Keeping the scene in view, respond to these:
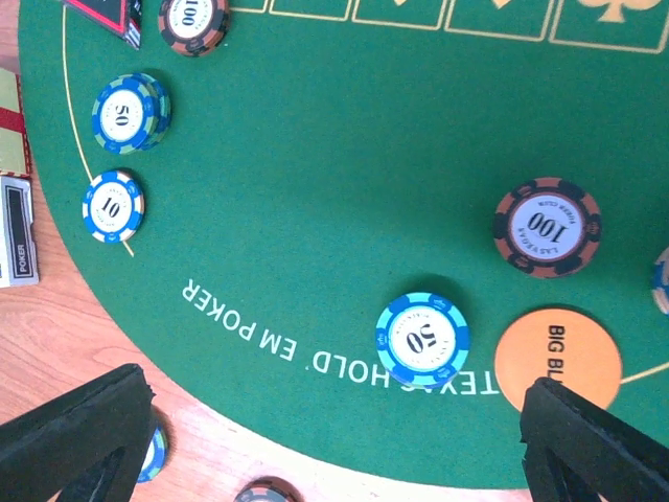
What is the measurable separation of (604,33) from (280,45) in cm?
14.7

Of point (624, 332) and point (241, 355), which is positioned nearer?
point (624, 332)

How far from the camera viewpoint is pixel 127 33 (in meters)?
0.22

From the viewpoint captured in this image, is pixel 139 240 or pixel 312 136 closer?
pixel 312 136

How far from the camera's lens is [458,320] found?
0.564 ft

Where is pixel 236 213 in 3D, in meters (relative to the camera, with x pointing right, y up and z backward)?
(-0.051, 0.019, -0.214)

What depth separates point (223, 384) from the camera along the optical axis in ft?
0.71

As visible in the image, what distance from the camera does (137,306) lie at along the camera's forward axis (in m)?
0.23

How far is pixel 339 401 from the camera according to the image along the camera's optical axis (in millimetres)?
199

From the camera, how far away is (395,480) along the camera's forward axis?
0.19 m

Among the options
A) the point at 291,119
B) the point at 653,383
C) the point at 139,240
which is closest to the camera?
the point at 653,383

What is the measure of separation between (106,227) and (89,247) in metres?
0.02

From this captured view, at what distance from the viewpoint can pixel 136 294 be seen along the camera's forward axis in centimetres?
23.0

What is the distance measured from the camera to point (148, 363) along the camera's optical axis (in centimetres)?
23.0

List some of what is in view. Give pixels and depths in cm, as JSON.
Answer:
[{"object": "orange big-blind disc", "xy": [557, 360], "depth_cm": 17.1}]

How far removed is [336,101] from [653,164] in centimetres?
14.0

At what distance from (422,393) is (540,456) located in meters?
0.11

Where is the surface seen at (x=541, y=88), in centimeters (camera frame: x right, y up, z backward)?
(9.0, 7.1, -17.7)
